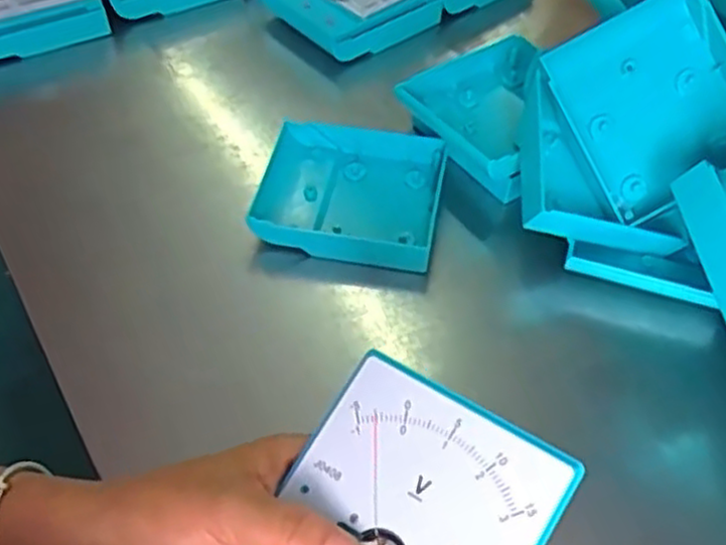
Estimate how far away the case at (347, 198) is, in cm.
49.9
